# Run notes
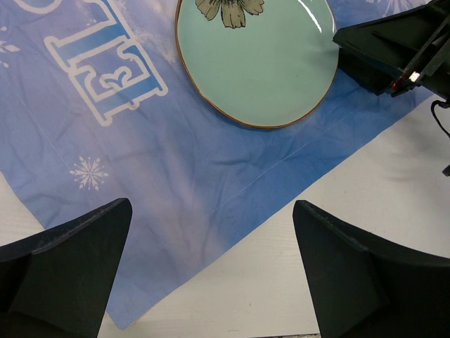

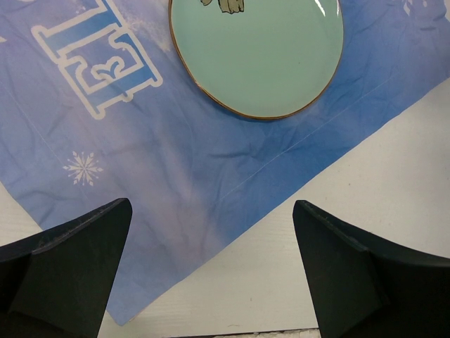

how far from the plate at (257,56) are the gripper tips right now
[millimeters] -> 215 mm
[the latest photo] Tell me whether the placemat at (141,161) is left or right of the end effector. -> left
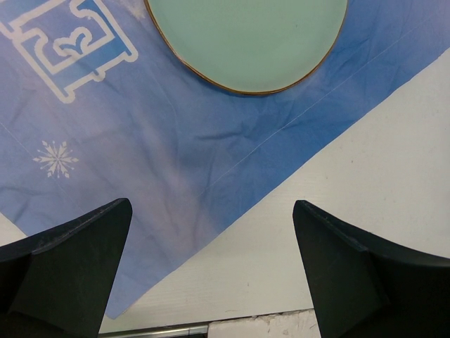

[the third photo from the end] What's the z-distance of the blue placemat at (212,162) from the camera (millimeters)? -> 307 mm
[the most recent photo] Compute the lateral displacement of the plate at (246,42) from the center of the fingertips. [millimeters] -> right 28 mm
